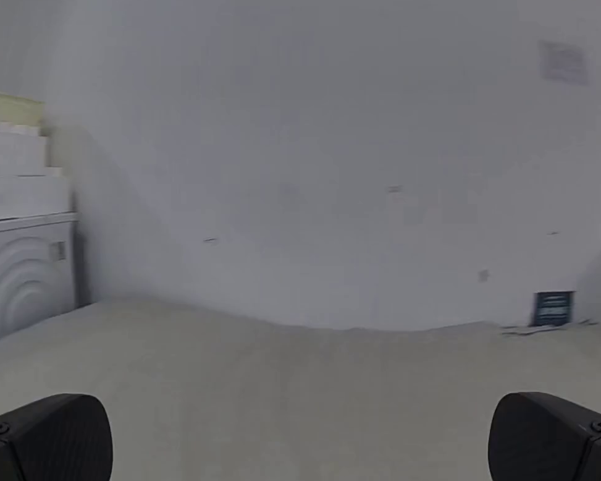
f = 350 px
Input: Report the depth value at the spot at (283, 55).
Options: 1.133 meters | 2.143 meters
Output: 1.133 meters
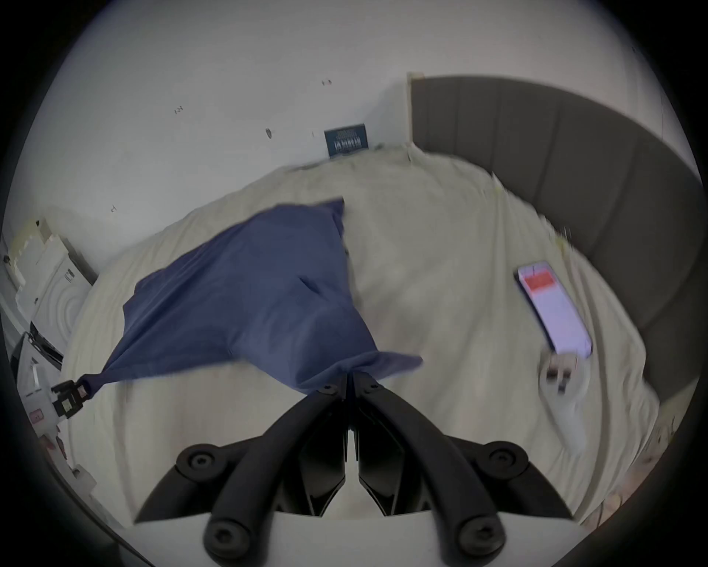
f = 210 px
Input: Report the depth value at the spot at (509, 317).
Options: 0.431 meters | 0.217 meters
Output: 0.217 meters
